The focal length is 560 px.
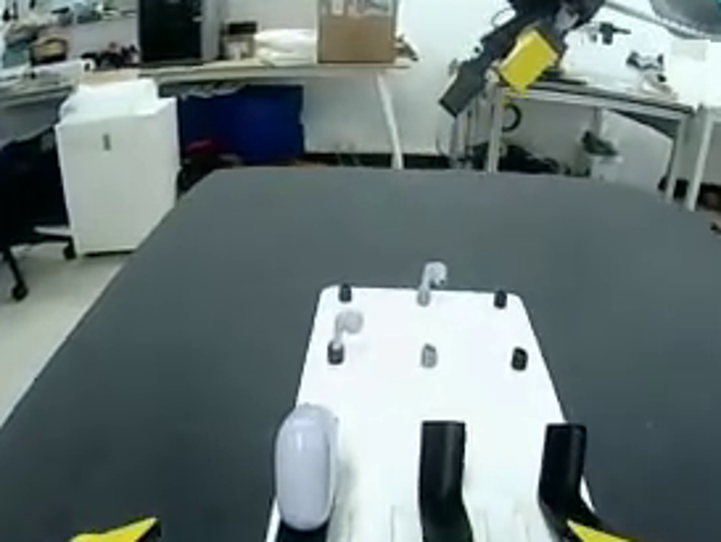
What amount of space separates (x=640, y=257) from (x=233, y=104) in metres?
2.507

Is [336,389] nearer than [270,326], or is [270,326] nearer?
[336,389]

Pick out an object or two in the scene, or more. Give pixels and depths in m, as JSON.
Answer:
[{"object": "case", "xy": [305, 466], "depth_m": 0.209}]

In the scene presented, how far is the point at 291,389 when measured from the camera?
13.51 inches

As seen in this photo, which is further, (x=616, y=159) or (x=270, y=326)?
(x=616, y=159)

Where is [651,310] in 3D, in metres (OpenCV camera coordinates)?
(0.254, 0.030, 0.442)

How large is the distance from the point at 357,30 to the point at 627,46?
1417mm

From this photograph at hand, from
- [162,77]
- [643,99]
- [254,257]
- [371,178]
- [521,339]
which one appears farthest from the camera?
[162,77]

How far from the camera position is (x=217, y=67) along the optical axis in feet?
8.190

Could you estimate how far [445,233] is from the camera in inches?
22.46

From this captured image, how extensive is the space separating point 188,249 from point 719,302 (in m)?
0.524

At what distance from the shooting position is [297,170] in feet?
2.539

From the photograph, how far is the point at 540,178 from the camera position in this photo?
0.786 metres

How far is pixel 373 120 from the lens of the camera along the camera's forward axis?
3.129m

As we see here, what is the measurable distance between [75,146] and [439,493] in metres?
2.218

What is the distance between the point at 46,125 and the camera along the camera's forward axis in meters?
3.010

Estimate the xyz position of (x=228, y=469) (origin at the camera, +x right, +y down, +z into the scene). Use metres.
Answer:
(-0.072, 0.105, 0.281)

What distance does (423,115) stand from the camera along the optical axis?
3.124m
